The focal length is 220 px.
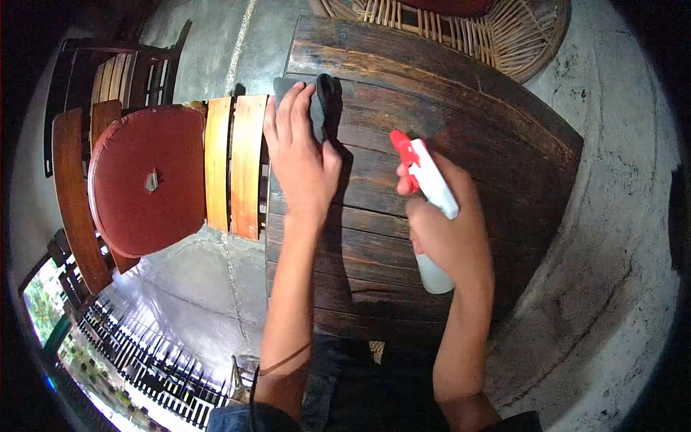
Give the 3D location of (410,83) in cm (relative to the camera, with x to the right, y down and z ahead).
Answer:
(8.2, -18.2, 24.8)

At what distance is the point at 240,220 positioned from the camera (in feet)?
2.099

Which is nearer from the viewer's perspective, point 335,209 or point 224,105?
point 335,209

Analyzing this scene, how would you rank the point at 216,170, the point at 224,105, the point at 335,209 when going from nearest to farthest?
the point at 335,209 → the point at 224,105 → the point at 216,170

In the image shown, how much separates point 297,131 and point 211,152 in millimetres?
511

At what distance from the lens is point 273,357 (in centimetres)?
23.5

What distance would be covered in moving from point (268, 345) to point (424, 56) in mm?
440

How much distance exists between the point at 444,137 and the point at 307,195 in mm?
203

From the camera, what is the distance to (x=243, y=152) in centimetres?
55.6

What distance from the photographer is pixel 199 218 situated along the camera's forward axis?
601mm

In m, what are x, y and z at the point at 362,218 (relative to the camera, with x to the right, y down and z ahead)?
(0.020, -0.001, 0.333)

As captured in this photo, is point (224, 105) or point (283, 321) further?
point (224, 105)

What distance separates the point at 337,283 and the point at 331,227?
11.3 cm

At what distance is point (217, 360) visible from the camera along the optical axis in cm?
184.9

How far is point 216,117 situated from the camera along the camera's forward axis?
1.690ft

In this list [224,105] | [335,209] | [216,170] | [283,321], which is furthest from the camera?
[216,170]

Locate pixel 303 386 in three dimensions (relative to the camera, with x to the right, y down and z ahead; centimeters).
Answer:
(-8.6, 31.2, 31.8)

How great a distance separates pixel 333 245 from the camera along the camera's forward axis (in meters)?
0.354

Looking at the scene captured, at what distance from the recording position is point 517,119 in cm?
25.2

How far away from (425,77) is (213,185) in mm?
651

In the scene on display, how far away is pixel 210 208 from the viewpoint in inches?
24.76

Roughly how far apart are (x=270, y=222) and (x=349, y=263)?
0.485 feet
